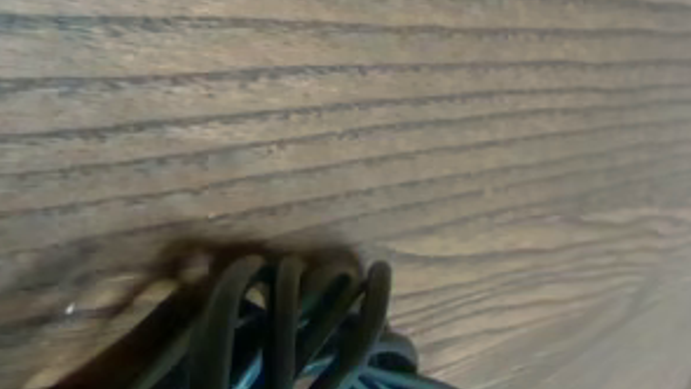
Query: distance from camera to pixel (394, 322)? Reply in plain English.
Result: About 8.2 inches.
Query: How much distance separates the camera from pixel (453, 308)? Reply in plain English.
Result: Its depth is about 9.4 inches.
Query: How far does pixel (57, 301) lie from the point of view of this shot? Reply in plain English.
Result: That's 4.2 inches.
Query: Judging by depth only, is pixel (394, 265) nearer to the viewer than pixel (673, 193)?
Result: yes
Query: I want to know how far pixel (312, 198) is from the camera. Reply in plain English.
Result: The depth is 5.9 inches.
